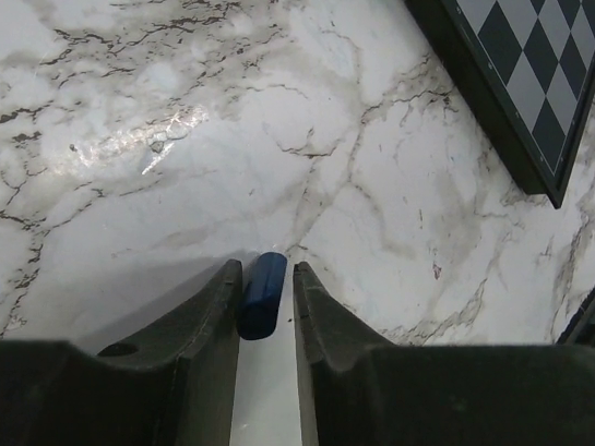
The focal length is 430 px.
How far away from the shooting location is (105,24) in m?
0.130

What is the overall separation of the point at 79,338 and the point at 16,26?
9.0 centimetres

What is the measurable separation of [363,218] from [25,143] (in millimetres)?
133

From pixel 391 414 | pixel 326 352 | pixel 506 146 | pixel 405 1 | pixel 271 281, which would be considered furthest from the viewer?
pixel 506 146

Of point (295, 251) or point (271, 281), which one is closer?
point (271, 281)

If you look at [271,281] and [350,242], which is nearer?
[271,281]

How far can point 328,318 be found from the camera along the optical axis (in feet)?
0.310

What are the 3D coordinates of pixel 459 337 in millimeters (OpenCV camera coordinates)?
(87, 62, 234)

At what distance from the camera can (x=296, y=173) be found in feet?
0.567

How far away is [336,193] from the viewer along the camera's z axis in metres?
0.186

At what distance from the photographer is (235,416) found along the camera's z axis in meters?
0.150

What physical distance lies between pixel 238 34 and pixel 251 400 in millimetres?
136

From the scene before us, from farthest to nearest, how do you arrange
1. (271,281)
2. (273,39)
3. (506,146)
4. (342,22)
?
(506,146) → (342,22) → (273,39) → (271,281)

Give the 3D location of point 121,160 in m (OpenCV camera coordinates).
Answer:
(-0.055, -0.019, 0.131)

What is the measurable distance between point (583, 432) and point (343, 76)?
0.590ft

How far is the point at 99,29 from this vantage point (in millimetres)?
129

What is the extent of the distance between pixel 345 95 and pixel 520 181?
0.151 m

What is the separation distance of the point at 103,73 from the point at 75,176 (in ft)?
0.110

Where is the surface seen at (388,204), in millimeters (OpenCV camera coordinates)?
(43, -9, 205)

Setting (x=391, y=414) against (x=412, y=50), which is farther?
(x=412, y=50)

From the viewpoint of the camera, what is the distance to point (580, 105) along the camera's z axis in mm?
304

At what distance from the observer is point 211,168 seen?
5.90 inches

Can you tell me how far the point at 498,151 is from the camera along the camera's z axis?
26.7cm
